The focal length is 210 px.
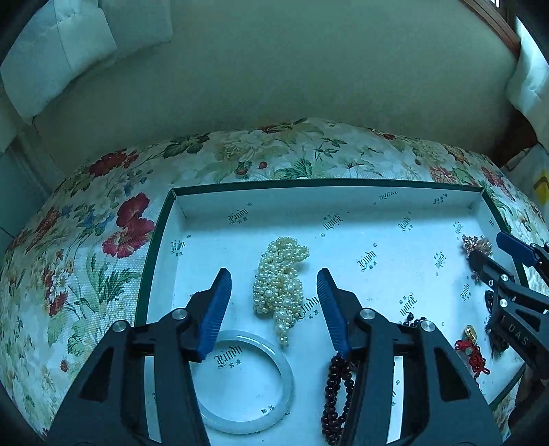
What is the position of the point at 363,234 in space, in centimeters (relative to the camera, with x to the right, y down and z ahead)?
(7.3, 1.1, 16.2)

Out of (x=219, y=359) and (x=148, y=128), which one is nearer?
(x=219, y=359)

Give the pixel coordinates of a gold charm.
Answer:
(471, 350)

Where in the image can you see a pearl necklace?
[279,279]

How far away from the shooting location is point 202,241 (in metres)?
0.160

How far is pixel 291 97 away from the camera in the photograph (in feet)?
1.009

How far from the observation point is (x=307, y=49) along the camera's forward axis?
0.796 feet

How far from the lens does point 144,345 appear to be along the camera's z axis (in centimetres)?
5.8

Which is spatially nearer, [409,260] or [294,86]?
[409,260]

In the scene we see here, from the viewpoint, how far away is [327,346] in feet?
0.373

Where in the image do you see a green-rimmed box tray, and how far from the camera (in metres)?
(343, 183), 0.154 metres

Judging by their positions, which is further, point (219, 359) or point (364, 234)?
point (364, 234)

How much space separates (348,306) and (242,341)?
6.7 cm

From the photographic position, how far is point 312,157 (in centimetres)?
22.5

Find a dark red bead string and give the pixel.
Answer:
(336,387)

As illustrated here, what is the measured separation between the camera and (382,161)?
22.5 cm

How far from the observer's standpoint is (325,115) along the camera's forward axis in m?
0.337

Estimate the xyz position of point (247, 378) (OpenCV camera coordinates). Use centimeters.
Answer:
(-1.6, 9.5, 10.2)

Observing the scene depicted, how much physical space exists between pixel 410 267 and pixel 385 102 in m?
0.331

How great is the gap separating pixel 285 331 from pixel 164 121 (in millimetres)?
358

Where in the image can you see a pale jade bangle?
[247,380]

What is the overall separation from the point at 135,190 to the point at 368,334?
0.912 ft
